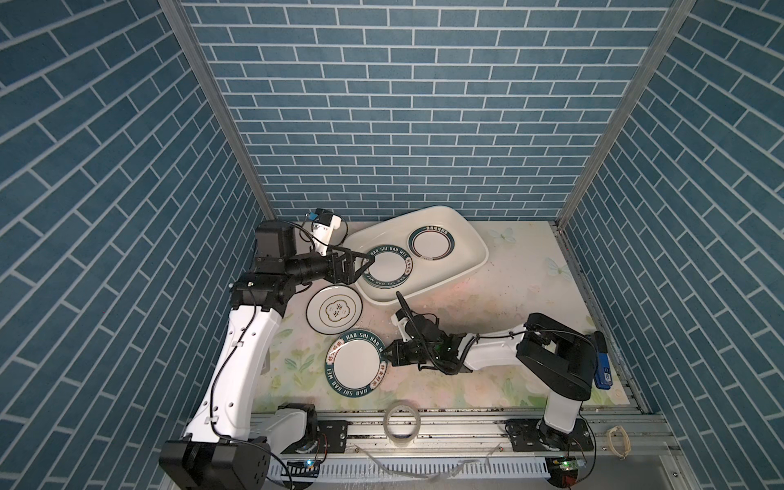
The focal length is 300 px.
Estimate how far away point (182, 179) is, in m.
0.760
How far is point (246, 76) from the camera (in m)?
0.841
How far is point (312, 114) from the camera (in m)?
0.924
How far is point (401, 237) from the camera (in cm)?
115.0
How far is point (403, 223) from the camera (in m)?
1.128
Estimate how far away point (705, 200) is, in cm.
66.6
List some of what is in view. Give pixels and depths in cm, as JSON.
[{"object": "green red rimmed plate", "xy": [430, 243], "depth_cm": 116.4}, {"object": "white cable tie strip", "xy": [486, 459], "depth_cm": 72.4}, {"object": "clear tape roll", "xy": [397, 442], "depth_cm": 72.5}, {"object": "white cloud-pattern plate", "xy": [332, 310], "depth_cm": 97.5}, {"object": "aluminium rail frame", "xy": [452, 452], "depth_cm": 73.9}, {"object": "beige rubber band loop", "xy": [627, 439], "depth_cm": 73.7}]
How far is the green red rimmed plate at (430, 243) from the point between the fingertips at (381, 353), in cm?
47.4
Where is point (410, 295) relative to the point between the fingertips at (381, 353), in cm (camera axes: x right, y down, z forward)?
8.3, -15.6, 6.4
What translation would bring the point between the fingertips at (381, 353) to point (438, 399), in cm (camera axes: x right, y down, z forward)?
15.7, 11.0, -4.1
